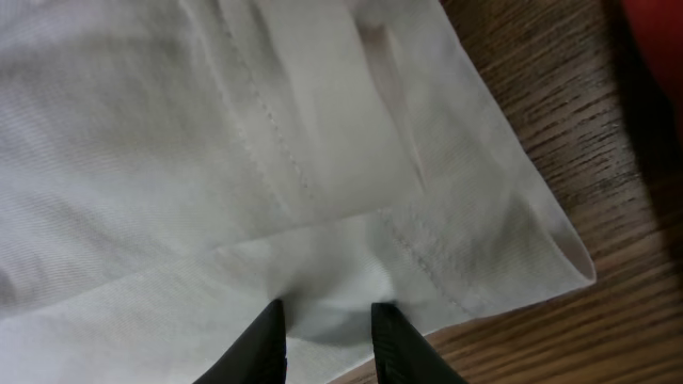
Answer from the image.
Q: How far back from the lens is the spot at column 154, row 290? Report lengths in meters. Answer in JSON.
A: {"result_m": 0.098}
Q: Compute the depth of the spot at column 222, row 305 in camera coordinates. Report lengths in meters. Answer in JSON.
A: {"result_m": 0.097}
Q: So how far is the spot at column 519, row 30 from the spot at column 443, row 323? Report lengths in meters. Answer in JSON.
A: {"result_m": 0.072}
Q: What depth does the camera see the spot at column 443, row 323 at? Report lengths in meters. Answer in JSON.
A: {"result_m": 0.093}
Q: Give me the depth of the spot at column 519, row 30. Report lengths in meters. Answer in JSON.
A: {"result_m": 0.066}
